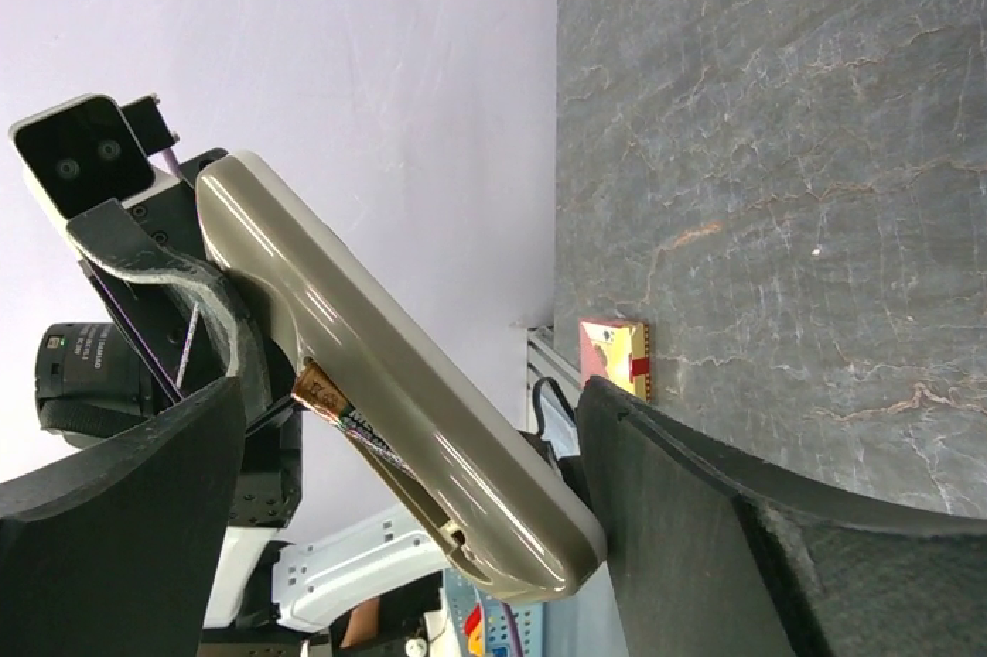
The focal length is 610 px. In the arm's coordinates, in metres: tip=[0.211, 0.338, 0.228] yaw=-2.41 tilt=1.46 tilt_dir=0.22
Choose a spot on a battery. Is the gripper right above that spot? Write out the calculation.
Battery: pixel (327, 397)
Going straight down, the gripper lands at: (410, 388)
Error right in the picture ≈ 0.002 m
Error up in the picture ≈ 0.001 m
Picture right, in the arm's axes = (cos(yaw), sin(yaw)) = (cos(-2.41), sin(-2.41)) = (-0.744, -0.668)
Picture up, in the arm's axes = (-sin(yaw), cos(yaw)) = (0.668, -0.744)
Move = error right · picture right + error up · picture up = 0.002 · (-0.744, -0.668) + 0.001 · (0.668, -0.744) = (-0.001, -0.002) m
Goal = tip + move = (0.211, 0.338) + (-0.001, -0.002) = (0.210, 0.336) m
Distance to move = √((-0.001)² + (-0.002)²) = 0.002 m
Lined up (within 0.02 m)? 0.002 < 0.02, so yes
